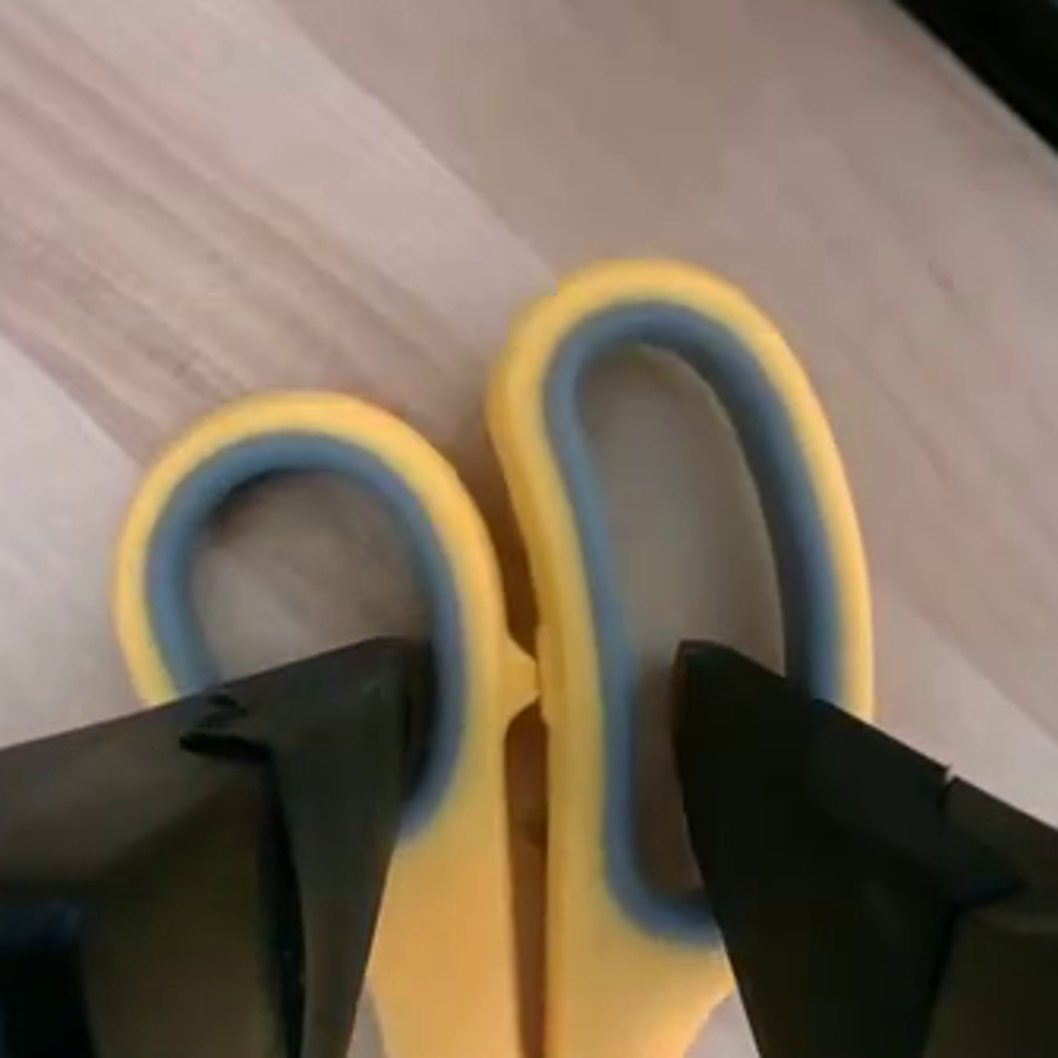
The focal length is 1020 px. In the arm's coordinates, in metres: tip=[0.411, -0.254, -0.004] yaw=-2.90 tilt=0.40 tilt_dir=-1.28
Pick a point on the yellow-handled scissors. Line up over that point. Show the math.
Yellow-handled scissors: at (593, 543)
Going straight down, the gripper lands at: (510, 698)
Error right in the image: about 0.008 m
Error up in the image: about 0.016 m
Image right, in the arm's axes = (cos(yaw), sin(yaw)) = (cos(-2.90), sin(-2.90)) = (-0.971, -0.239)
Image up, in the arm's axes = (-sin(yaw), cos(yaw)) = (0.239, -0.971)
Move = error right * image right + error up * image up = 0.008 * (-0.971, -0.239) + 0.016 * (0.239, -0.971) = (-0.004, -0.017) m
Goal = tip + move = (0.411, -0.254) + (-0.004, -0.017) = (0.407, -0.271) m
Length of the move = sqrt((-0.004)^2 + (-0.017)^2) = 0.017 m
Lined up before moving (within 0.02 m)? 0.017 < 0.02, so yes
